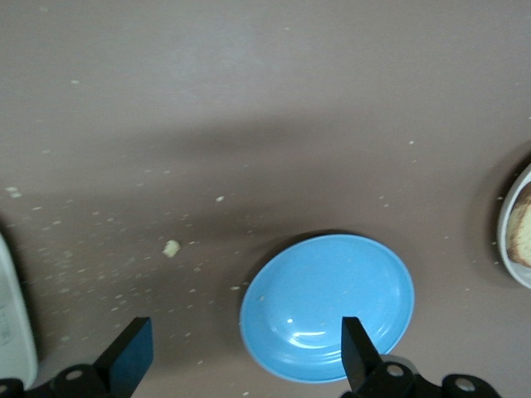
Question: Distance the end effector must still advance to come level with the bread slice at (518, 225)? Roughly is fine.
Answer: 194 mm

Question: To line the hand up with the bread slice at (518, 225), how far left or right, and how far up or down? Roughly is fine.
Answer: right: 290 mm, then up: 19 mm

Question: how far do the fingers have to go forward to get to the blue plate at (327, 278)
Roughly is fine.
Answer: 199 mm

